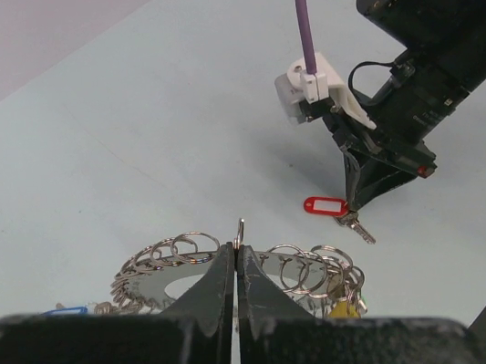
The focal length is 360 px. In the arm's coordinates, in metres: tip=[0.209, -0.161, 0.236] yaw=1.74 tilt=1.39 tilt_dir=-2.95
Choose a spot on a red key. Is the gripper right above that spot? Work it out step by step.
Red key: at (333, 207)
Spot straight below the gripper: (275, 340)
Gap right in the image ≈ 0.072 m
Gap up in the image ≈ 0.136 m
Image right, in the arm's axes = (cos(yaw), sin(yaw)) = (cos(1.74), sin(1.74)) = (-0.168, 0.986)
Image up, in the arm's axes = (-sin(yaw), cos(yaw)) = (-0.986, -0.168)
Move = gap right · image right + gap up · image up = 0.072 · (-0.168, 0.986) + 0.136 · (-0.986, -0.168) = (-0.146, 0.048) m
New position = tip + move = (0.209, -0.161) + (-0.146, 0.048) = (0.063, -0.113) m
Distance to move = √((-0.146)² + 0.048²) = 0.154 m
Lined up (within 0.02 m)? 0.154 ≥ 0.02, so no
